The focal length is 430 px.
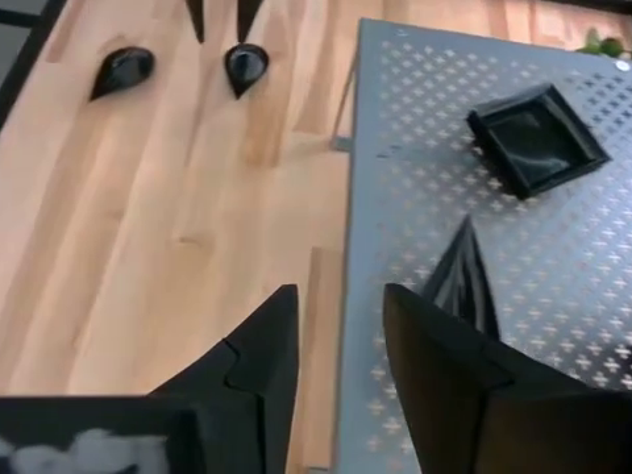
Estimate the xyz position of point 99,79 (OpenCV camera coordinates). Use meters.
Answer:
(-0.229, -0.166, 0.443)

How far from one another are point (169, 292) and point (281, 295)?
299 mm

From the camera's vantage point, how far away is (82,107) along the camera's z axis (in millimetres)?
434

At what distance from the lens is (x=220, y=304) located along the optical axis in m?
0.371

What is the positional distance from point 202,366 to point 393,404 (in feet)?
0.538

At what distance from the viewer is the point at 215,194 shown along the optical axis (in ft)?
1.353

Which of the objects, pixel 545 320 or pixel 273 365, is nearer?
pixel 273 365

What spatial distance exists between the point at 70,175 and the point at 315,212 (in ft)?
0.779

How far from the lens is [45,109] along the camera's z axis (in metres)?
0.428

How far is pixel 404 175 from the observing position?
26.2cm

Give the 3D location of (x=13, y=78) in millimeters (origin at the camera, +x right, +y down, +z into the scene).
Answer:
(-318, -167, 438)

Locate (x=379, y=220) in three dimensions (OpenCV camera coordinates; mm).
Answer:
(37, -10, 248)

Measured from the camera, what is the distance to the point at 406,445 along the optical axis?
0.200m

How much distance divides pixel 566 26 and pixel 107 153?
597mm

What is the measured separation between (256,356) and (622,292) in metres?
0.258

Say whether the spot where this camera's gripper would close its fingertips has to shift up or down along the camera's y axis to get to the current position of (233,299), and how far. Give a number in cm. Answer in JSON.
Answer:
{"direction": "down", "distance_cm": 3.7}

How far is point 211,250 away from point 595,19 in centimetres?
60.2

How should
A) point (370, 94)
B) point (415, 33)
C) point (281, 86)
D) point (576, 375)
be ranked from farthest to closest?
point (281, 86) > point (415, 33) > point (370, 94) > point (576, 375)

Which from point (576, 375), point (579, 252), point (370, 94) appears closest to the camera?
point (576, 375)

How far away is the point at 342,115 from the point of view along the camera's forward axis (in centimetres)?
46.8

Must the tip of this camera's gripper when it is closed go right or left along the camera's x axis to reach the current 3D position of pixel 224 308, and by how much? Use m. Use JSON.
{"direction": "left", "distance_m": 0.088}

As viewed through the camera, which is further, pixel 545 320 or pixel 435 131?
pixel 435 131

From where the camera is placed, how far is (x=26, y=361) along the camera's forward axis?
334mm

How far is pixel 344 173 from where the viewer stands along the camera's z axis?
1.442ft

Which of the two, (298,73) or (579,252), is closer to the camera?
(579,252)

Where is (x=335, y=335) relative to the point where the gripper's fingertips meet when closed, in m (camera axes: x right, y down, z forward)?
(0.008, 0.067, 0.262)

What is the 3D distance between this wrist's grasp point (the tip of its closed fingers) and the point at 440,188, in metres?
0.173
